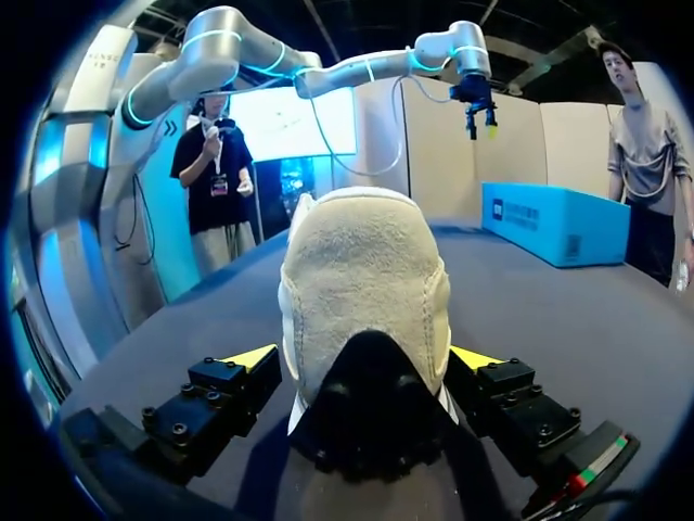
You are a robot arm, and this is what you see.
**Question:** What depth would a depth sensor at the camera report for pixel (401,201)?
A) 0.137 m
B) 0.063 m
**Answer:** B

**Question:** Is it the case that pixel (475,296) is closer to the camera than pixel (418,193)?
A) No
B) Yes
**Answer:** B

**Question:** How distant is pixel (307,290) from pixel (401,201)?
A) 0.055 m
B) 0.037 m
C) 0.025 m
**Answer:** B

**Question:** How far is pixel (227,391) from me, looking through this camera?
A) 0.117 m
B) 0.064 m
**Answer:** B

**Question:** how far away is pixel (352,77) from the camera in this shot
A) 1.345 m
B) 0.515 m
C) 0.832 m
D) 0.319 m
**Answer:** B

